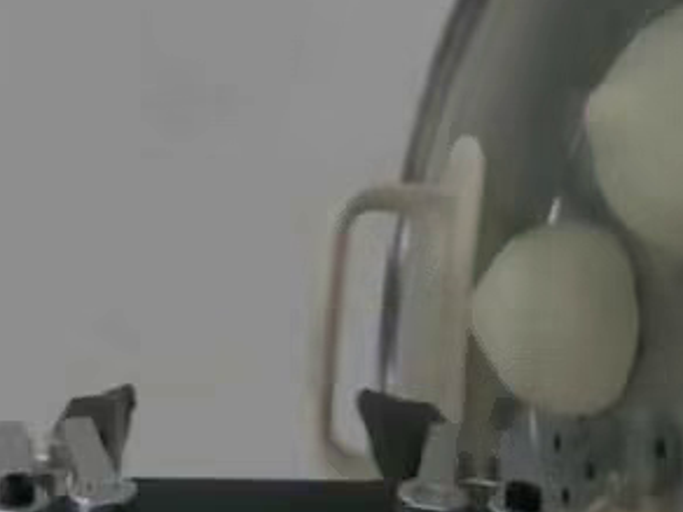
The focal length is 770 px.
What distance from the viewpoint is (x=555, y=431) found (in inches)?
13.57

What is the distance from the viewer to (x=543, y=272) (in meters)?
0.31

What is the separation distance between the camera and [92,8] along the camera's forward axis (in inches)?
21.62

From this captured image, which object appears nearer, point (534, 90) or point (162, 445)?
point (534, 90)

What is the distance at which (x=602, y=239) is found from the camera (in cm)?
30.9

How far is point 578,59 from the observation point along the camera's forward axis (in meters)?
0.33

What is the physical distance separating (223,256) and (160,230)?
0.05 meters

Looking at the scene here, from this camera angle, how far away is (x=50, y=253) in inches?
22.25

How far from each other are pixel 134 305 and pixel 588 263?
0.37 m

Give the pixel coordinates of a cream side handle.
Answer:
[370,323]

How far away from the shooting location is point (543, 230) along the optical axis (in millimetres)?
323

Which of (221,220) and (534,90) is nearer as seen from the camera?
(534,90)

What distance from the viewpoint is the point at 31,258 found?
1.845ft

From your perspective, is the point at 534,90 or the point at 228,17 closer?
the point at 534,90

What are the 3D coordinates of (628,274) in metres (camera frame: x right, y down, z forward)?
(0.102, 0.006, 0.302)

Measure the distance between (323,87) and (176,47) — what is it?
0.12m

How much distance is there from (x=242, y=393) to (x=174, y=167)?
0.18 meters

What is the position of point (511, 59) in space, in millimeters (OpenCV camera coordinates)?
(70, -84, 340)
